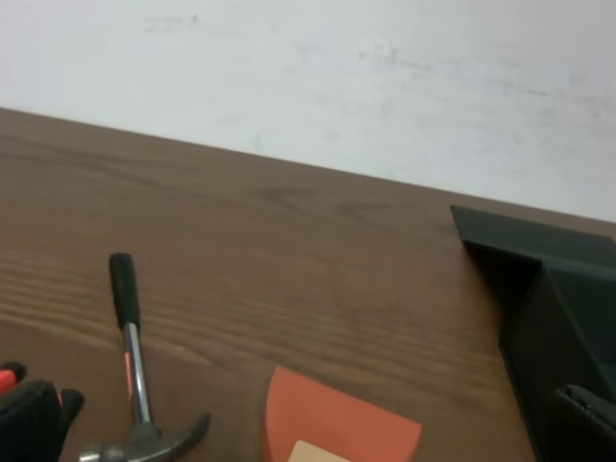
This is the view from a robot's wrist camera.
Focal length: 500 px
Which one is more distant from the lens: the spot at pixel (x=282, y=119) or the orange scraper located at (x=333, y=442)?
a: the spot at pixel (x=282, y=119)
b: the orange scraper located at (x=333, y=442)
a
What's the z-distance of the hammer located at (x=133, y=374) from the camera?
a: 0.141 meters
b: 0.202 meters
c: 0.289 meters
c
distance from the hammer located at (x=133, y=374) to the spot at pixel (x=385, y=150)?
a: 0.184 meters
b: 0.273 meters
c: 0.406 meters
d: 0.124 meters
c
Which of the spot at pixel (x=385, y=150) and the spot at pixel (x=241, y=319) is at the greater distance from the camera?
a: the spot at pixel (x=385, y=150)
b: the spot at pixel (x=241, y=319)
a
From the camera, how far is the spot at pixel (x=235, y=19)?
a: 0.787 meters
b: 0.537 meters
b
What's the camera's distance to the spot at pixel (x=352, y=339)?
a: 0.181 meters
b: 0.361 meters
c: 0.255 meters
b
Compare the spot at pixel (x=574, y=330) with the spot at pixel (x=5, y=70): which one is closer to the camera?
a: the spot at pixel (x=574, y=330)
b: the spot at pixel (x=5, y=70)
a
